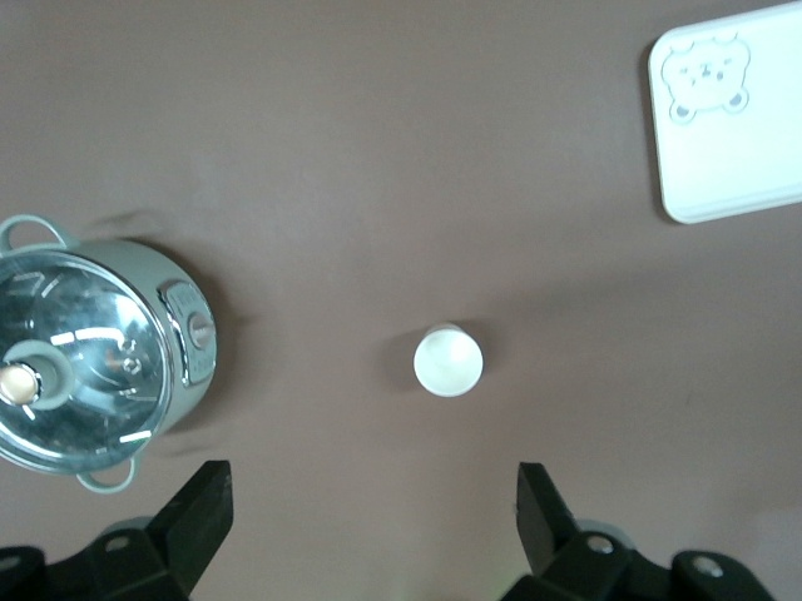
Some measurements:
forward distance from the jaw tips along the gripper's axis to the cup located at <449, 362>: 37 cm
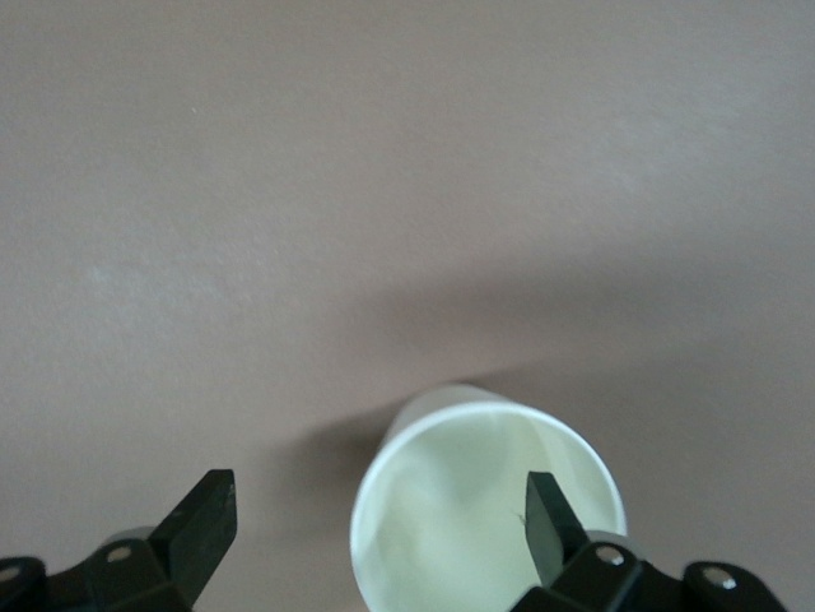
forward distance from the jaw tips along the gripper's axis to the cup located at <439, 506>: 5 cm
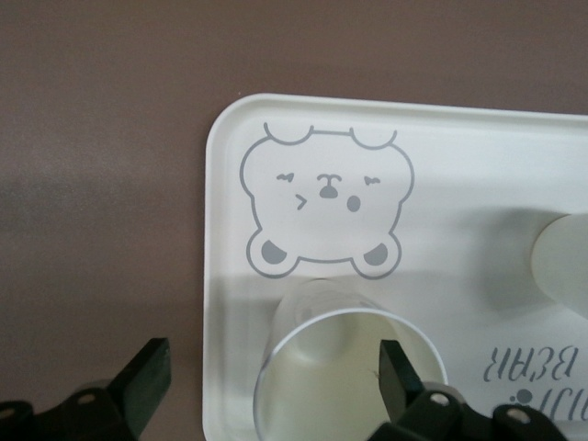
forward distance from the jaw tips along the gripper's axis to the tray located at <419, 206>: 6 cm
